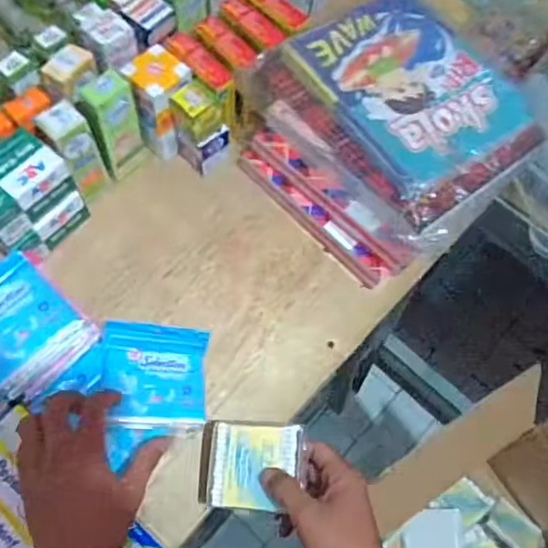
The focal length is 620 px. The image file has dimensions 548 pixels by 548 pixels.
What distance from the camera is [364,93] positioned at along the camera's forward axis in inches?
24.20

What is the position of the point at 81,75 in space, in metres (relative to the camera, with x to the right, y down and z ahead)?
(-0.196, -0.201, 0.634)

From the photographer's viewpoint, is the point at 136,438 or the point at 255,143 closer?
the point at 136,438

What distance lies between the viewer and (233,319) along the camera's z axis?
0.635 m

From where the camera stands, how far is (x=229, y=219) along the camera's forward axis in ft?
2.227

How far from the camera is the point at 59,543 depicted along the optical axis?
0.427 metres

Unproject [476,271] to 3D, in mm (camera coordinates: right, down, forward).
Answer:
(445, -6, 1356)

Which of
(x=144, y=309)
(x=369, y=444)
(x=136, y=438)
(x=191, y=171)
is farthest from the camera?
(x=369, y=444)

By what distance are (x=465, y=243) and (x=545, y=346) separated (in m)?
0.283

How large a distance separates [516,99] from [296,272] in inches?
10.90

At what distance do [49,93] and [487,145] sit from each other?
16.98 inches

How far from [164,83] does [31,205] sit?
182mm

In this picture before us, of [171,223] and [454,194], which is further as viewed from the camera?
[171,223]

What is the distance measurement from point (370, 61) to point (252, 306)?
0.277 metres

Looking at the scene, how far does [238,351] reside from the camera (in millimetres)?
622

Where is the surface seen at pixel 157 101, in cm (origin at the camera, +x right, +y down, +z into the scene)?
(-12.0, -17.7, 64.2)

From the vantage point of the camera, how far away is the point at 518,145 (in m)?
0.598

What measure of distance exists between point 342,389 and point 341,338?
0.716 meters

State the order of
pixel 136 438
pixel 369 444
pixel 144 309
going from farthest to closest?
pixel 369 444 → pixel 144 309 → pixel 136 438

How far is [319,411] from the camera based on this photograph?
129.6 cm

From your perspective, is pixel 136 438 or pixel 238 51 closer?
pixel 136 438

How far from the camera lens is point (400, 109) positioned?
0.609 m

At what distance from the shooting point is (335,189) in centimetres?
62.6
